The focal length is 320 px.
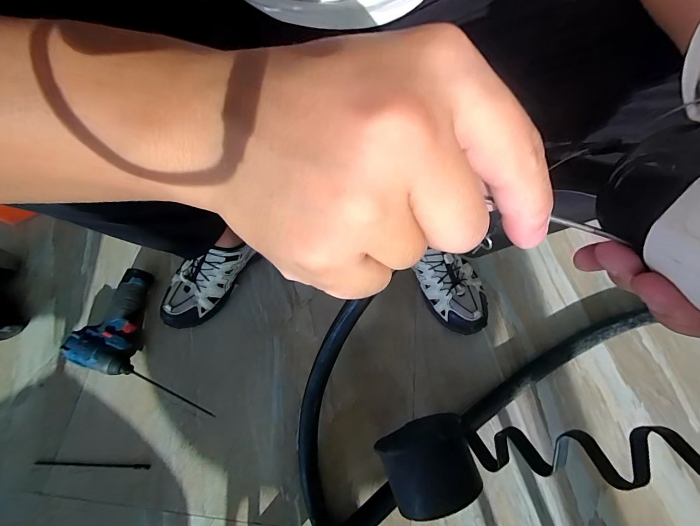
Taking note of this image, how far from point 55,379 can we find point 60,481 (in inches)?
7.11

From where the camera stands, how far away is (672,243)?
0.404 ft

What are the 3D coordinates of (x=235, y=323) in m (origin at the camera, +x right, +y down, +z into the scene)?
(-0.226, 0.120, 0.643)

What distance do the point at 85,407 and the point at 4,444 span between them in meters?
0.131

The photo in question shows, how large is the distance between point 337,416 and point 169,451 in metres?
0.296

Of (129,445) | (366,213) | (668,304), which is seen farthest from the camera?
(129,445)

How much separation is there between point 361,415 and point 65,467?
51.2cm

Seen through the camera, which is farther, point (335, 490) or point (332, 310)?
point (332, 310)

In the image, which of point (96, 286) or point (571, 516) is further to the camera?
point (96, 286)

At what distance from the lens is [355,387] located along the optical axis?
0.584 m

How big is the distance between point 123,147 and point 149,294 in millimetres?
661

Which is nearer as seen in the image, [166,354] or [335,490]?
[335,490]

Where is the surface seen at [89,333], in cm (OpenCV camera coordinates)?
(-47.7, 12.9, 59.6)

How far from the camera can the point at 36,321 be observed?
25.88 inches

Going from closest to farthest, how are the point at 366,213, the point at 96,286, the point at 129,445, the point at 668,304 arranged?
the point at 366,213, the point at 668,304, the point at 129,445, the point at 96,286

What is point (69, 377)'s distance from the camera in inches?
24.28

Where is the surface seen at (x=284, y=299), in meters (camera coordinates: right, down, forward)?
(-0.131, 0.072, 0.646)

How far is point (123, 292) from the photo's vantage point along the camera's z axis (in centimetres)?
62.7

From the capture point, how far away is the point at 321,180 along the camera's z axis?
3.42 inches

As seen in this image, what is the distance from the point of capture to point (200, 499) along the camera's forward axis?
1.740 ft

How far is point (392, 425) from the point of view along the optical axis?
55.4cm

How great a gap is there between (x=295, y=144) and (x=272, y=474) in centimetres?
60.5

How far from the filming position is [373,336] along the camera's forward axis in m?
0.611
